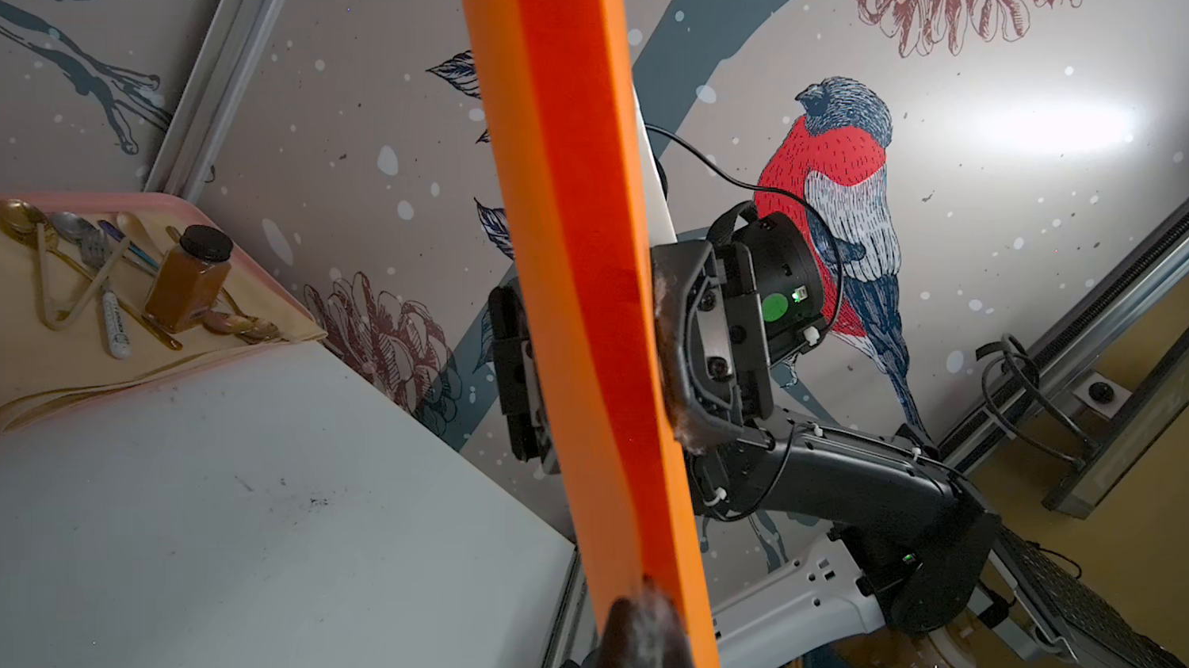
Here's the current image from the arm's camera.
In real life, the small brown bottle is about 11.7 cm long.
